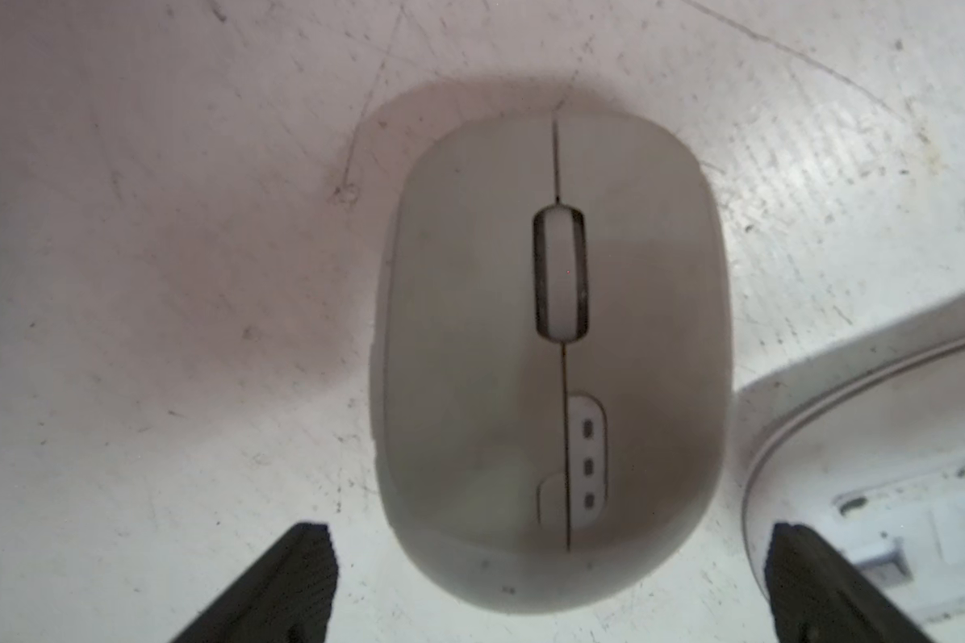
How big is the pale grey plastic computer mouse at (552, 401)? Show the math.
Real span ≈ 7.9 cm
Edge pixels: (552, 115), (552, 609)
Span in pixels = 609 − 115 = 494 px
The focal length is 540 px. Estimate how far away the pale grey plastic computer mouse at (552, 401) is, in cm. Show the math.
Distance = focal length × real span / span in pixels = 540 × 7.9 / 494 = 8.6 cm
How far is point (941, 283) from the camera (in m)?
0.12
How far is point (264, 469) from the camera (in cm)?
13.0
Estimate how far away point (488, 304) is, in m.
0.08
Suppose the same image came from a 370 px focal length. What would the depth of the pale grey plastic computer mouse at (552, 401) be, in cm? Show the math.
Distance = focal length × real span / span in pixels = 370 × 7.9 / 494 = 5.9 cm
